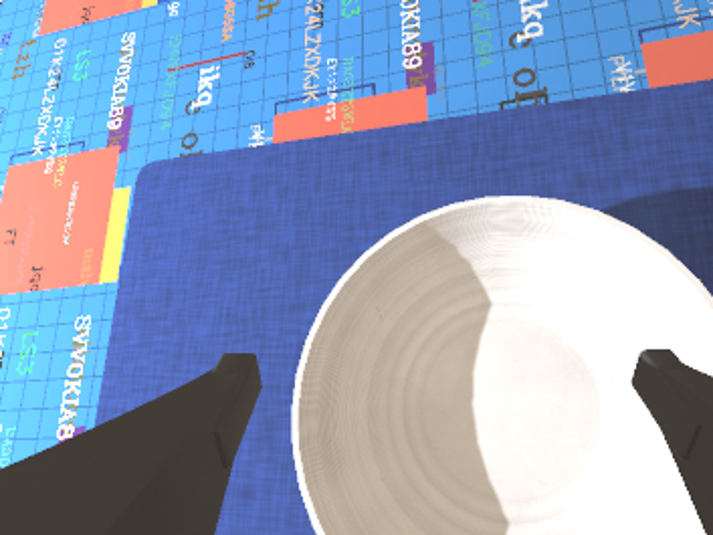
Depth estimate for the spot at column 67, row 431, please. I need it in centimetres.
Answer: Its depth is about 30.1cm.
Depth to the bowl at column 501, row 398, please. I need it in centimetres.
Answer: About 20.7cm from the camera.
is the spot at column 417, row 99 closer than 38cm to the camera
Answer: Yes.
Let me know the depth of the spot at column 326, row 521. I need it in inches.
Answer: Close to 7.4in.
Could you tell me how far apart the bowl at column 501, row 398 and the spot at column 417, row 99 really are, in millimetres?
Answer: roughly 181mm
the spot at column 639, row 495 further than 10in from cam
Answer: No.
